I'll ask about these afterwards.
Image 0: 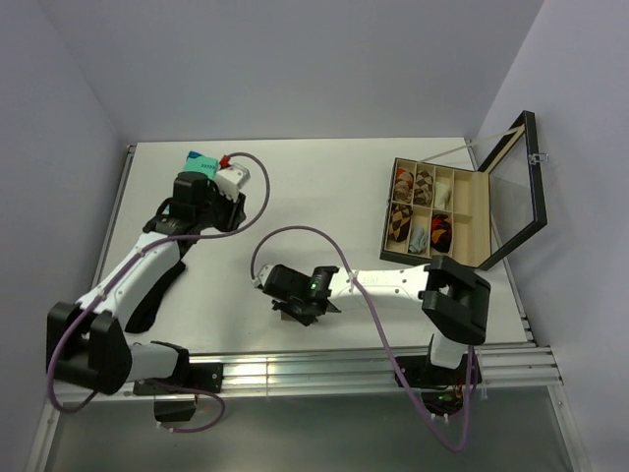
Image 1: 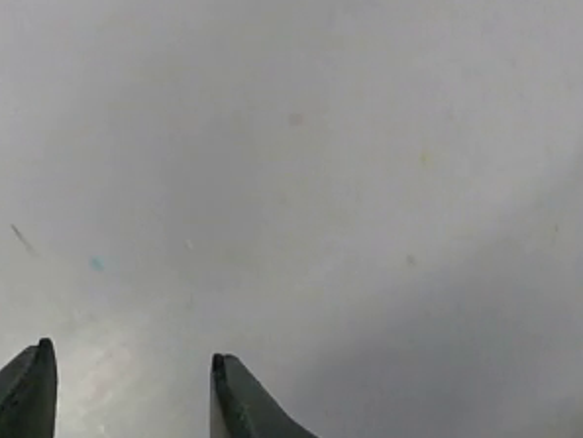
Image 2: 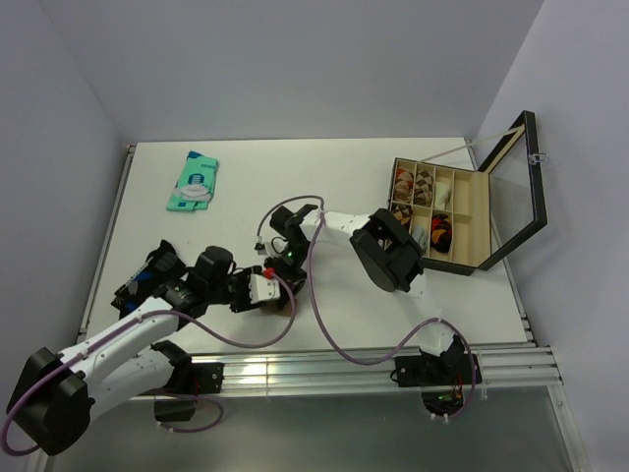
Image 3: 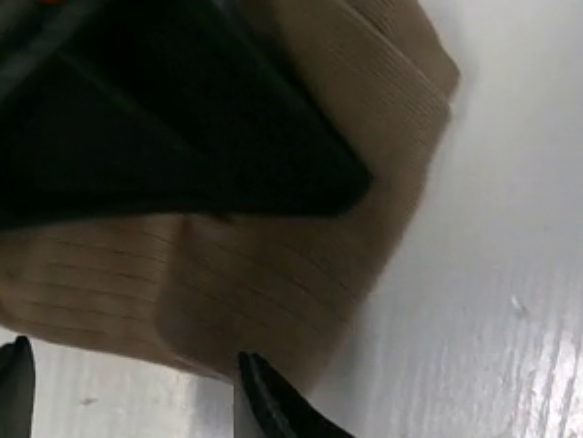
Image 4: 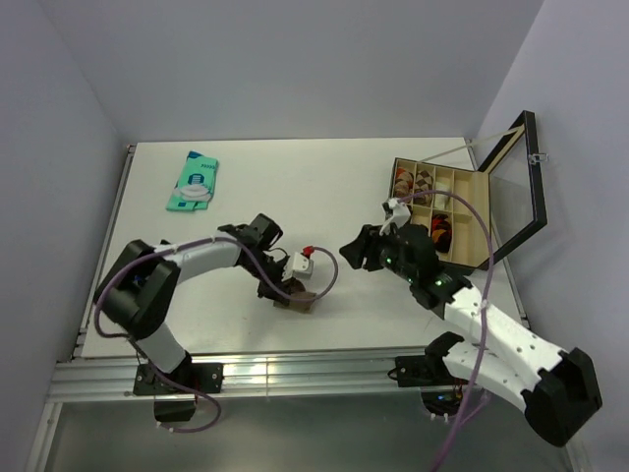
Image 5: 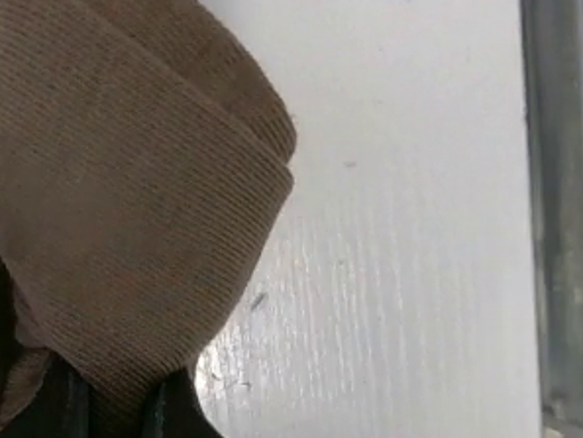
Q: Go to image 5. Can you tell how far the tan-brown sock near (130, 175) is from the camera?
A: 11.2 cm.
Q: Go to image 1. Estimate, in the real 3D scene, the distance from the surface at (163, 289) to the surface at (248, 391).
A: 20.1 cm.
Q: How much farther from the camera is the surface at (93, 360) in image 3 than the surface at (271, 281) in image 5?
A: 3.2 cm.
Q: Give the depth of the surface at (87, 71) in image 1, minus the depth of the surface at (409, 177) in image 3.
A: 15.1 cm.
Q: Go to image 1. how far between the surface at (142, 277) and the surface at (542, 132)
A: 17.9 cm.
